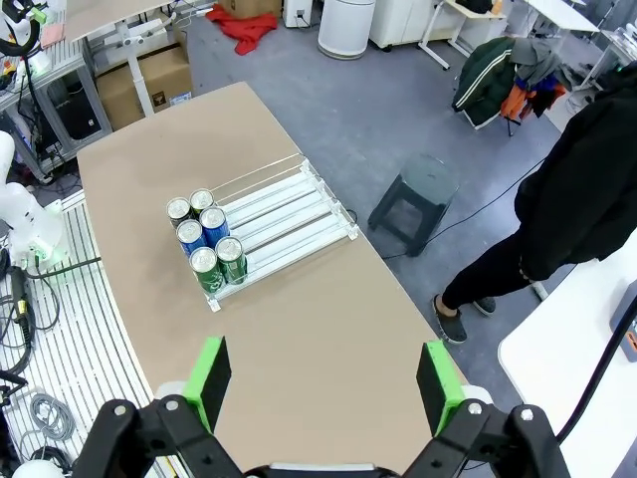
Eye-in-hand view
From the lens, the surface at column 211, row 290 is about 0.72 m away.
Checking the surface at column 259, row 69 against the surface at column 609, row 132, the one with less depth is the surface at column 609, row 132.
In this photo, of the surface at column 263, row 89 and the surface at column 45, row 57, the more distant one is the surface at column 263, row 89.
The picture puts the surface at column 331, row 105 at a depth of 2.30 m.
The estimated depth of the surface at column 197, row 86 from the camera is 2.28 m.
